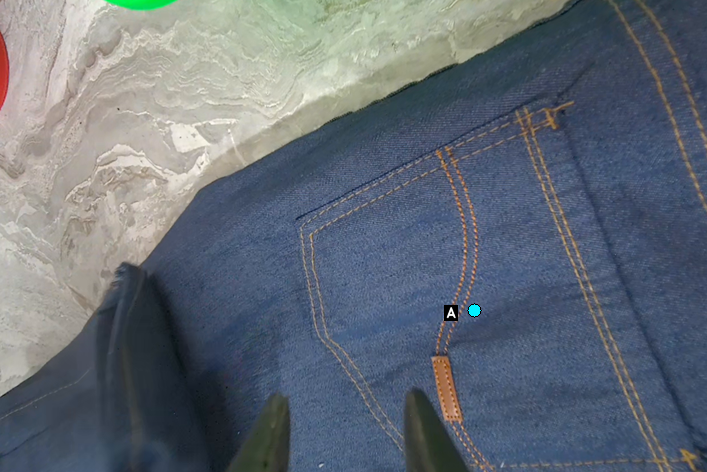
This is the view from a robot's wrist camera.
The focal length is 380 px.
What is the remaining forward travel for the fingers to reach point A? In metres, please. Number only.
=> 0.082
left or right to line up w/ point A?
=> right
